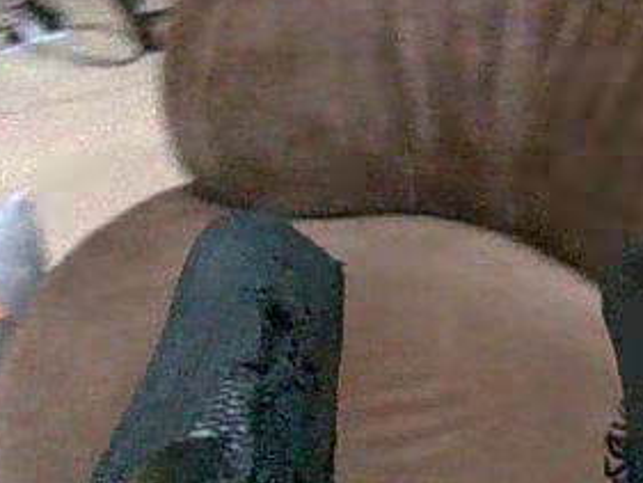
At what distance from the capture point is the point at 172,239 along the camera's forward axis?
31.02 inches

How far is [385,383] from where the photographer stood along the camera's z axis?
640 millimetres

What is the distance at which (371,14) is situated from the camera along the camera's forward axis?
751mm

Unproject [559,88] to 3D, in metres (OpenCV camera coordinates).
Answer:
(0.194, -0.125, 0.736)

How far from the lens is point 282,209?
82.4cm

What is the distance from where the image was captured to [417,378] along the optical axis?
646 mm

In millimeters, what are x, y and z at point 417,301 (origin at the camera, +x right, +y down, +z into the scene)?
(75, 45, 720)

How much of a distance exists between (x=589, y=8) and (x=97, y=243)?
1.481ft

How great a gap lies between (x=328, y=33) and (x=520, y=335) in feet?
0.941

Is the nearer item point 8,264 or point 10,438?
point 10,438

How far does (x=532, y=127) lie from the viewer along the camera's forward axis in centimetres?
76.1

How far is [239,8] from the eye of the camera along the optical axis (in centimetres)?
74.2

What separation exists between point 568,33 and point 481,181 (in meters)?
0.153

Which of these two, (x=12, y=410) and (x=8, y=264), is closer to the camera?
(x=12, y=410)

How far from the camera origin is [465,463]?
58.8cm

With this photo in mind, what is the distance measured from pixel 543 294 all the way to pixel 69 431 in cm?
37.4

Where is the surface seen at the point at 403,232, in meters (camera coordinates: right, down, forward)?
(0.073, -0.009, 0.811)

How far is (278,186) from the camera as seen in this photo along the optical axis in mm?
810

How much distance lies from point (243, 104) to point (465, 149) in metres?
0.194

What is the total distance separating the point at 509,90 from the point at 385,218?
16.2cm
